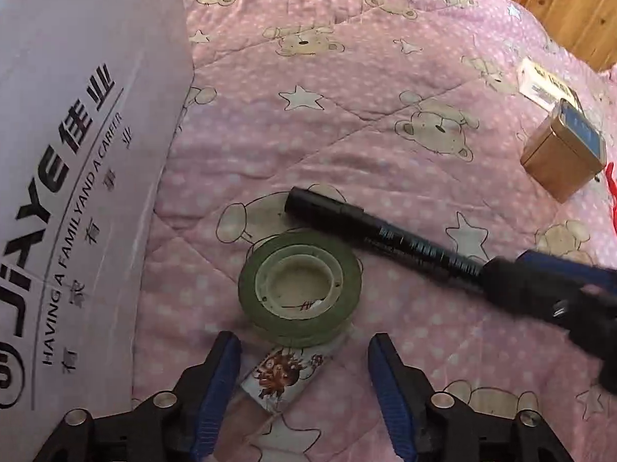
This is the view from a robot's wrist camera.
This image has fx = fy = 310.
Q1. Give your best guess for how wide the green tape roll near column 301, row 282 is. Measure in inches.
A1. 2 inches

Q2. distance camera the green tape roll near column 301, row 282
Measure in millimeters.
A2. 131 millimeters

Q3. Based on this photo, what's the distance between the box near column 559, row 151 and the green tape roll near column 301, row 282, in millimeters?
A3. 185 millimeters

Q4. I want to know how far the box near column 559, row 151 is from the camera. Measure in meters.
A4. 0.14 meters

